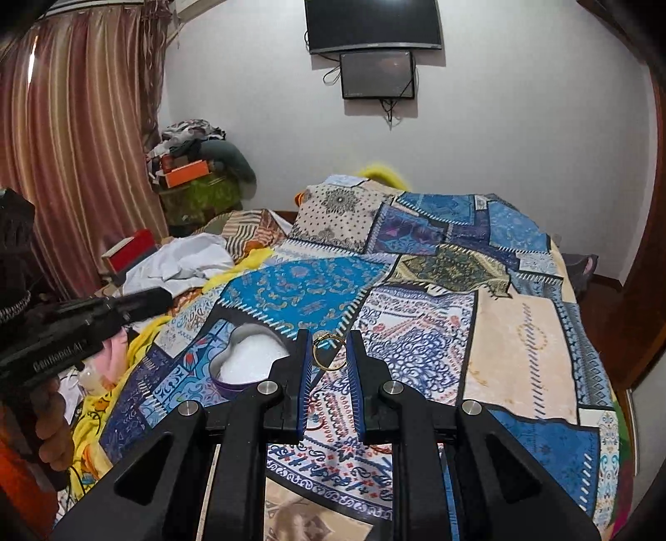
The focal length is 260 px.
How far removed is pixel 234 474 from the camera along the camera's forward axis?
0.043 meters

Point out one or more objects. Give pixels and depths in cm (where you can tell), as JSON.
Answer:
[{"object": "heart-shaped box", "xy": [247, 356], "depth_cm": 29.7}, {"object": "orange box", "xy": [187, 172], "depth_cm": 131.7}, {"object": "patterned bedspread", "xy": [416, 333], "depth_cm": 28.1}, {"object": "thin gold bangle", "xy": [329, 351]}]

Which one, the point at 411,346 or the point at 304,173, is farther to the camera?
the point at 304,173

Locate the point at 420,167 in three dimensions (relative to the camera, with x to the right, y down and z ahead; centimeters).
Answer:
(55.2, -61.6, 131.3)

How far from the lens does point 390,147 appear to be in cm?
131.2

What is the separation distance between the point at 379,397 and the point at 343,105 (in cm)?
155.9

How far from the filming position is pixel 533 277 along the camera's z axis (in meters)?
0.447

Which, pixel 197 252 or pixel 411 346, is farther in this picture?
pixel 197 252

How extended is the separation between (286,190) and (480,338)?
1.656m

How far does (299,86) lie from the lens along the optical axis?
4.108 feet

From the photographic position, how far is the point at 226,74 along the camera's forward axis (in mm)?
1308

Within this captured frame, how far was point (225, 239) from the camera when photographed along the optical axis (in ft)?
3.467

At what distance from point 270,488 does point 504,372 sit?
0.261 metres

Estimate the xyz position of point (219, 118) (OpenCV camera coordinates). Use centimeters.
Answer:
(-77.2, -115.4, 152.8)

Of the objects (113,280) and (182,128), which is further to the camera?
(182,128)

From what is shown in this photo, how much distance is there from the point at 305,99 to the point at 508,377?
1.628 meters

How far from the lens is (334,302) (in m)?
0.383

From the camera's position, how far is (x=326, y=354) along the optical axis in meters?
0.316
